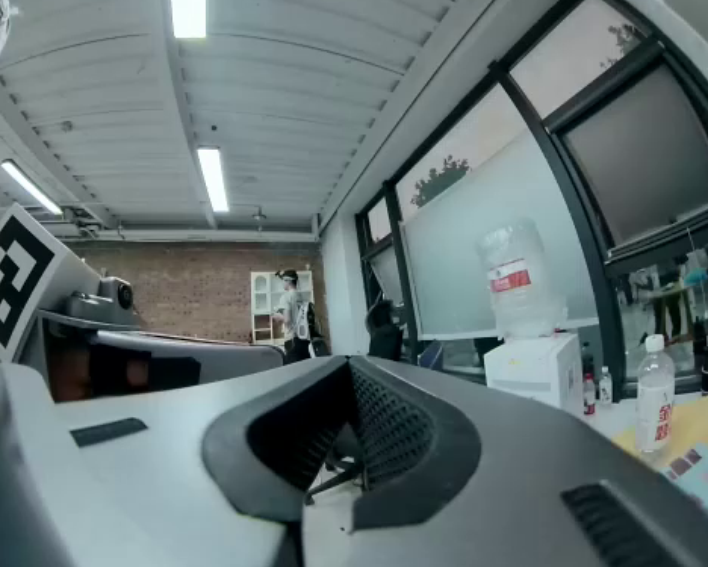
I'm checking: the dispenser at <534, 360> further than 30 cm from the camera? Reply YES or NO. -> YES
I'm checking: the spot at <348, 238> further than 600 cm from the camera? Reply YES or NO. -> NO
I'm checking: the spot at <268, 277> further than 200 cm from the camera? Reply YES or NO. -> YES
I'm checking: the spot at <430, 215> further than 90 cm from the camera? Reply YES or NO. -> YES
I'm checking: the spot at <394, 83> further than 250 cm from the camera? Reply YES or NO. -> NO
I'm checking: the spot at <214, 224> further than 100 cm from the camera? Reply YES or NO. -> YES
